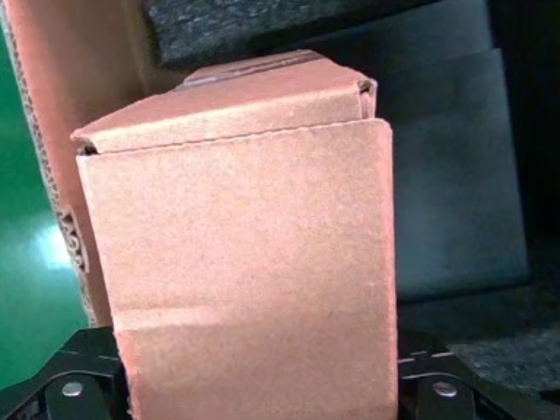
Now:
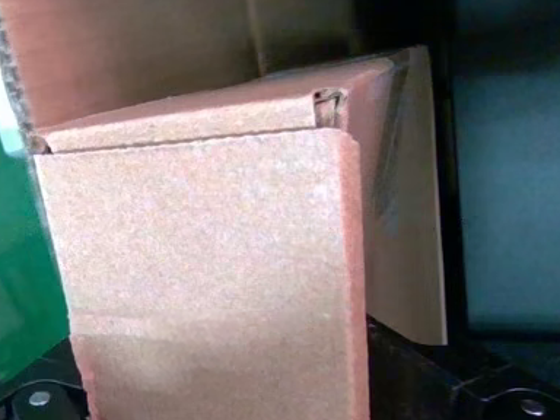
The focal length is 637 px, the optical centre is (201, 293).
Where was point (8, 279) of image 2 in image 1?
out of view
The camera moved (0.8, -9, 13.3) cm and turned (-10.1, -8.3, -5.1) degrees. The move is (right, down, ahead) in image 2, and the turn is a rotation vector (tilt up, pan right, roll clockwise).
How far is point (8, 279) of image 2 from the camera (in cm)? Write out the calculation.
Match in image 1: out of view, so can't triangulate
Depth ≈ 171.1 cm
